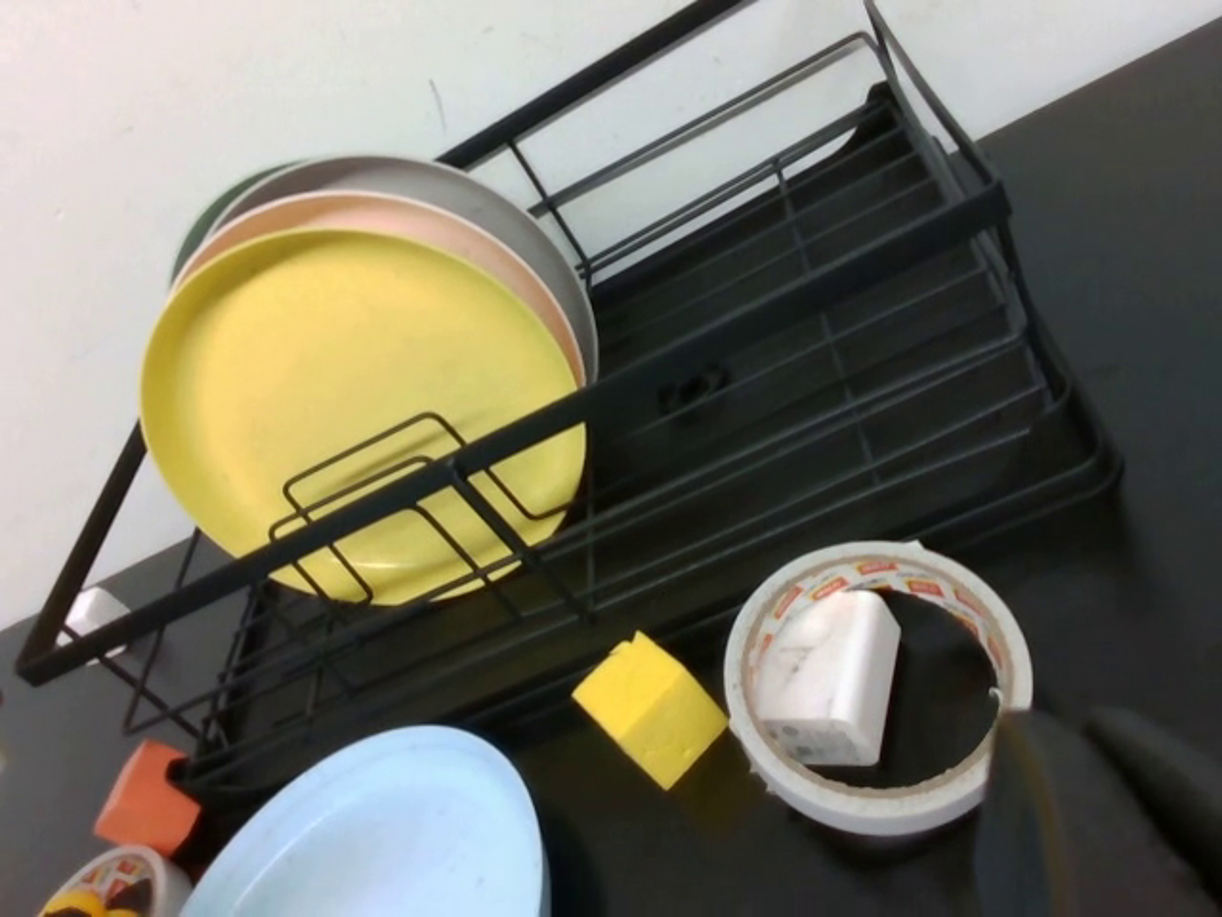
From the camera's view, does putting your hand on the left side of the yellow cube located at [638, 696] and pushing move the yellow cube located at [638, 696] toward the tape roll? Yes.
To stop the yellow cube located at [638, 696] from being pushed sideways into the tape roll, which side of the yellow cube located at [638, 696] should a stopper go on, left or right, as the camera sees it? Right.
